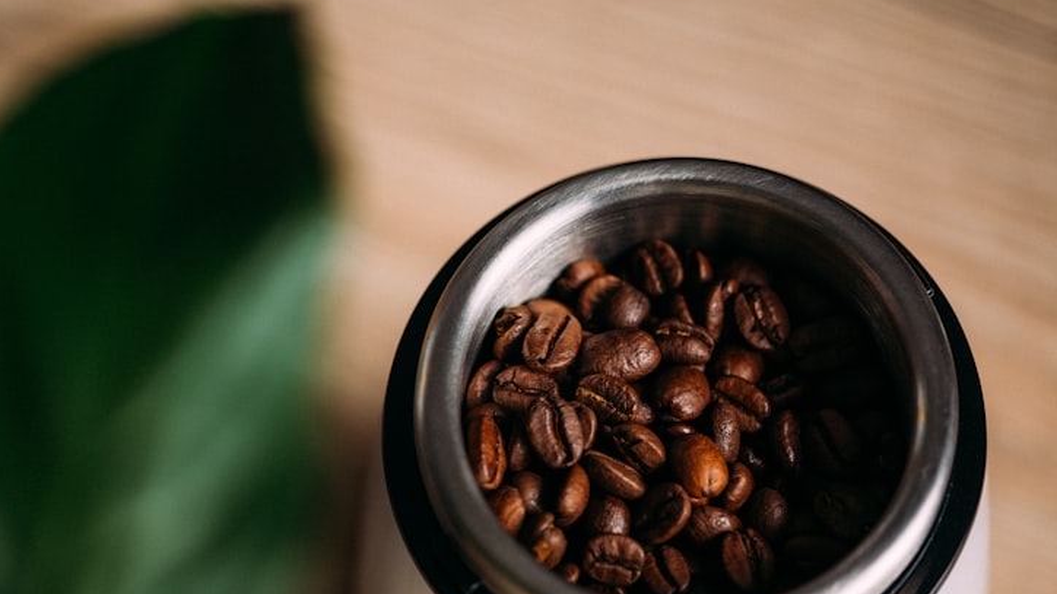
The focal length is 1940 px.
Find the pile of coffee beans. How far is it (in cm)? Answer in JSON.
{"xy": [683, 428], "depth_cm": 28.2}
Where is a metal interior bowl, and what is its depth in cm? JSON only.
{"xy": [720, 229], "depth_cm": 29.2}
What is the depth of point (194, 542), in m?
0.211
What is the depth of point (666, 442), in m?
0.283
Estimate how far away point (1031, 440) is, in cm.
36.8
